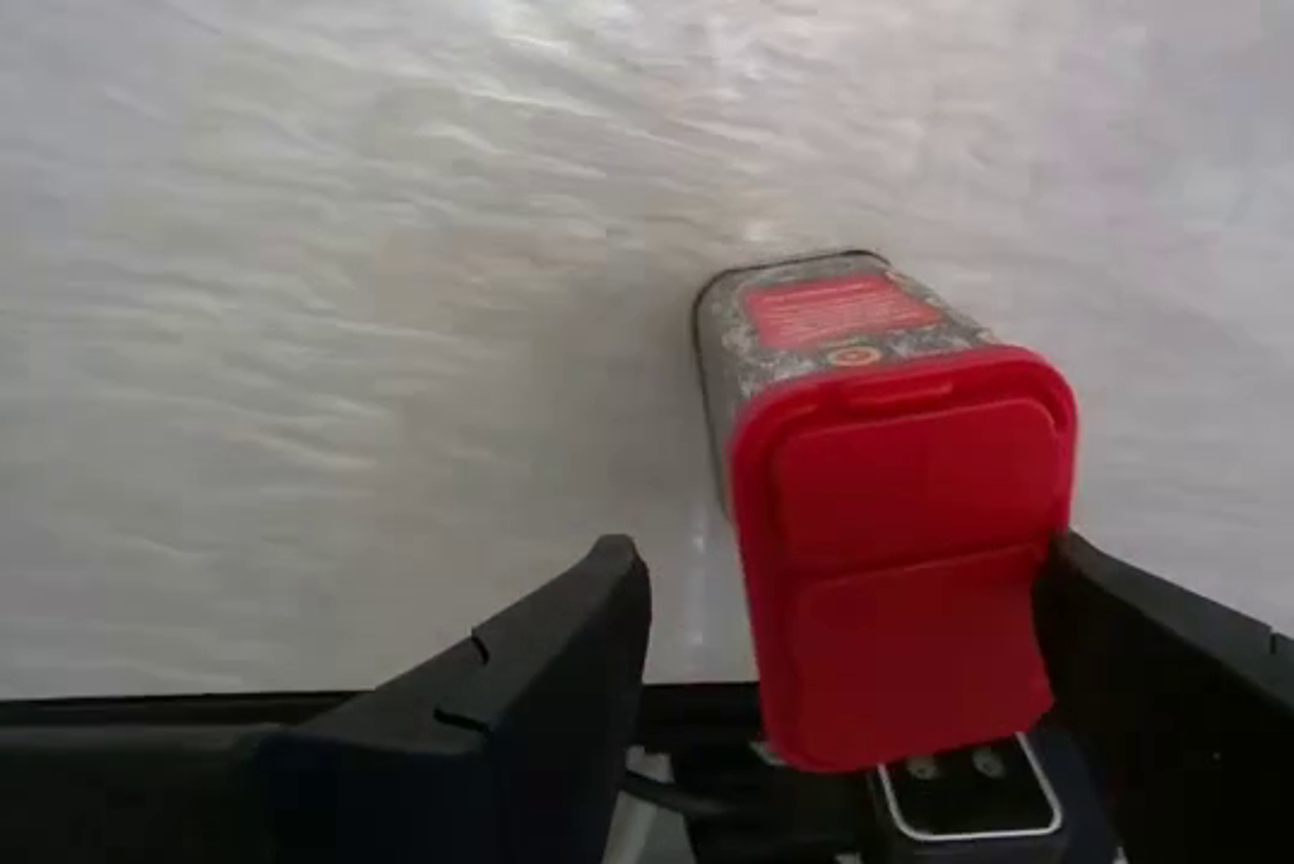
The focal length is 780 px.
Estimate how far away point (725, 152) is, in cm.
15.7
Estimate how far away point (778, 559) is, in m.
0.10
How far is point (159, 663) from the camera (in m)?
0.19
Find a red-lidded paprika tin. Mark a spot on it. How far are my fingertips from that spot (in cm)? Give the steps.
Where the fingertips would meet: pixel (839, 577), depth ≈ 11.0 cm
Red-lidded paprika tin: pixel (893, 530), depth ≈ 10.1 cm
Forward = object depth - fingertip depth = 10.1 - 11.0 = -0.9 cm
Right of the fingertips ≈ 0.6 cm
Down from the fingertips ≈ -0.7 cm
Straight-line distance = √(forward² + right² + down²) = √((-0.9)² + 0.6² + (-0.7)²) = 1.3 cm
